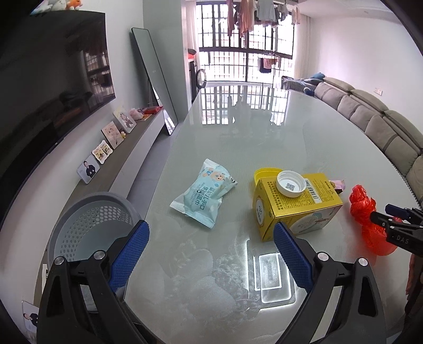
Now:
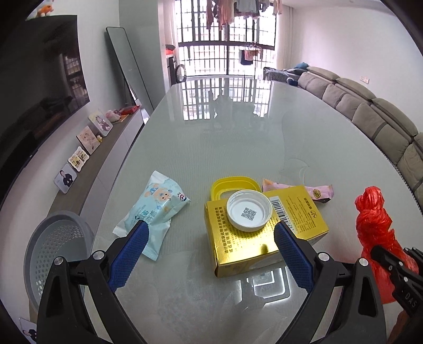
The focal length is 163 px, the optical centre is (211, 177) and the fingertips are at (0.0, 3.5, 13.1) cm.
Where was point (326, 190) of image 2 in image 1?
[339, 183]
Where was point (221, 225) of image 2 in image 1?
[273, 192]
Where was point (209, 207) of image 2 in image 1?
[263, 181]
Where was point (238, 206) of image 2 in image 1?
[283, 181]
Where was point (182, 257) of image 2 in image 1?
[232, 226]
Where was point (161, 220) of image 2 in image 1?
[216, 196]
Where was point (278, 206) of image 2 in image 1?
[308, 184]
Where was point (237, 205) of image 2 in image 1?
[282, 181]
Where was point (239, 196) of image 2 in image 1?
[283, 175]
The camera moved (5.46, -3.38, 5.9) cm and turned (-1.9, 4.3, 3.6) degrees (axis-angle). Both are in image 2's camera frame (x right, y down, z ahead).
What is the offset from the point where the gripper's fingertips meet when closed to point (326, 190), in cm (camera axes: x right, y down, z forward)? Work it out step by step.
Match in image 1: (339, 183)
Lens distortion: too large to triangulate
Depth: about 22.1 cm
Right of the camera: about 19.3 cm
Down from the camera: about 2.2 cm
From the fingertips = (right, down, depth) - fingertips = (19.3, 2.2, 22.1) - (0.0, 3.5, 13.1) = (19.3, -1.3, 9.0) cm
If I closed now, would that point be between the fingertips? no
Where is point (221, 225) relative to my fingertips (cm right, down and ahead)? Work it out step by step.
Match in image 1: (273, 192)
Lens distortion: small
Corrected for the turn = (273, 192) rotated by (1.9, -4.3, -3.6) degrees = (260, 183)
Shift in y = 183 - 225 = -42 px
Pixels from centre = 183 - 177 = 6 px
Depth = (focal length * move down - pixels from centre * move ahead) / shift = (163 * (-3.38) - 6 * 5.9) / (-42) = (-550.94 - 35.4) / (-42) = -586.34 / (-42) = 14.0 cm
Right of the camera: about 0.9 cm
Down from the camera: about 4.3 cm
From the fingertips = (right, down, depth) - fingertips = (0.9, 4.3, 14.0) - (0.0, 3.5, 13.1) = (0.9, 0.8, 0.9) cm
If I closed now, would that point be between the fingertips? maybe
